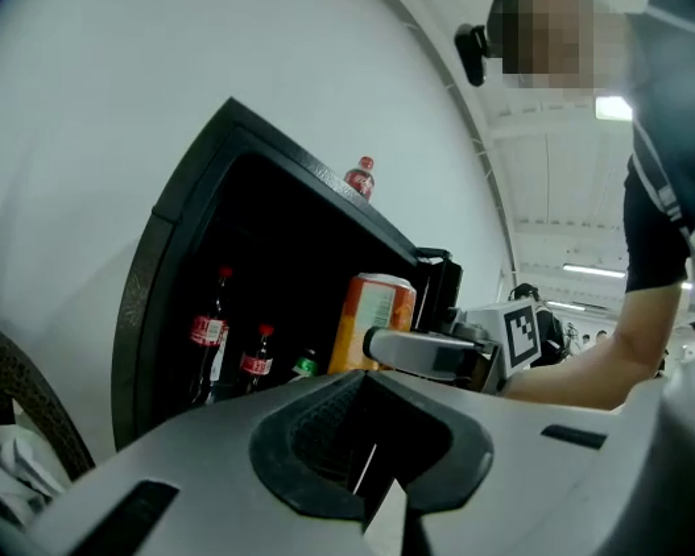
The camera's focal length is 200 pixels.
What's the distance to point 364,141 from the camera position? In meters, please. Close to 0.684 meters.
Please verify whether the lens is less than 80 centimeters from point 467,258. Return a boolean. False
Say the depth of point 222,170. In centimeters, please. 12.6 centimeters or so.
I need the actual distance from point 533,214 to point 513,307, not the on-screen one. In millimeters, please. Somewhere around 3259 millimeters.
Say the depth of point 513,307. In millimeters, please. I'd estimate 156 millimeters.
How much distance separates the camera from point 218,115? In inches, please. Estimated at 4.4 inches.
